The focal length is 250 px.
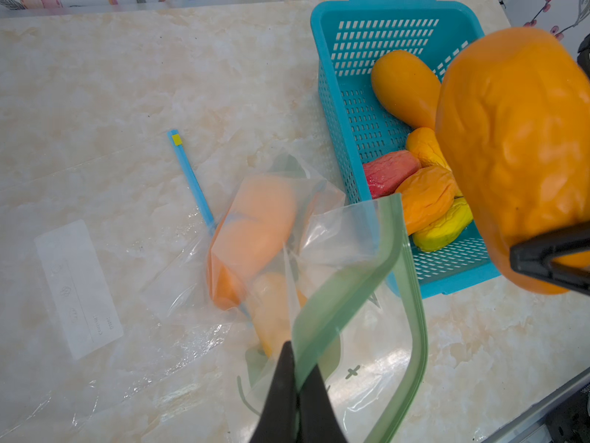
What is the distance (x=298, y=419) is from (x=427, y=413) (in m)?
0.369

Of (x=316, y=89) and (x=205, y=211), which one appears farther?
(x=316, y=89)

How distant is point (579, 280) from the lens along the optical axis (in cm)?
12.2

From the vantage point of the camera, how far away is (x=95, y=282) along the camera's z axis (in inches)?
11.37

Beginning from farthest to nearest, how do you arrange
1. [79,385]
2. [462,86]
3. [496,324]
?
[496,324] → [79,385] → [462,86]

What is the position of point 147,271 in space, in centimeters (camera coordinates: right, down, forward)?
(-17.6, 5.6, 30.1)

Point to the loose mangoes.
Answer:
[425,199]

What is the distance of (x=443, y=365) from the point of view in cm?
35.1

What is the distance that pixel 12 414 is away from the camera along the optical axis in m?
0.255

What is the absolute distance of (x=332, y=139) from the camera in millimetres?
370

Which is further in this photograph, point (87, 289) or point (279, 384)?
point (87, 289)

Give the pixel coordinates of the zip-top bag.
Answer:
[330,237]

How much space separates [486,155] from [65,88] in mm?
463

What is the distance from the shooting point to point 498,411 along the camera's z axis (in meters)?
0.354

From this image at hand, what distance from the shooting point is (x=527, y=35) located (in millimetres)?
129

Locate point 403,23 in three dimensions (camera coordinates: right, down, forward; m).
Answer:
(0.155, -0.264, 0.346)

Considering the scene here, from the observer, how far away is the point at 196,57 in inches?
14.36

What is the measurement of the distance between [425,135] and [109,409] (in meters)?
0.498

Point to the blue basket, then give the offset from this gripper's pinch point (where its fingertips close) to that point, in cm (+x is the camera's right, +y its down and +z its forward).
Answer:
(379, 34), offset (12.1, -30.0, 25.2)

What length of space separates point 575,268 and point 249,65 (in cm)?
41.6
